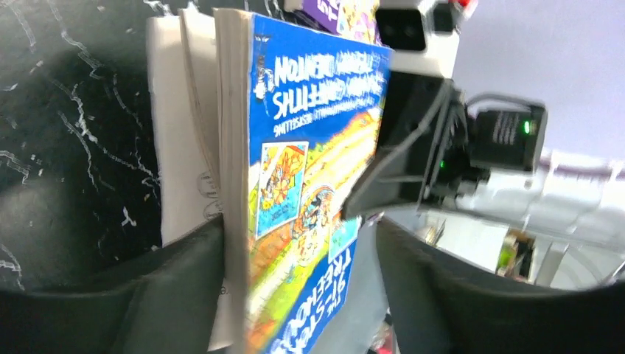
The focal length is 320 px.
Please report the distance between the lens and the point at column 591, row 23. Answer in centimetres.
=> Around 51.2 cm.
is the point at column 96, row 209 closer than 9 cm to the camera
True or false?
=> false
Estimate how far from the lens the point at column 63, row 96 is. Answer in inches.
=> Roughly 7.1 in.
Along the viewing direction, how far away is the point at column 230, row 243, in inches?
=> Somewhere near 5.3 in.
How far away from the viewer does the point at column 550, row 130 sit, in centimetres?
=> Roughly 63.2 cm.
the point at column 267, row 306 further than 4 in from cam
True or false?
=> true
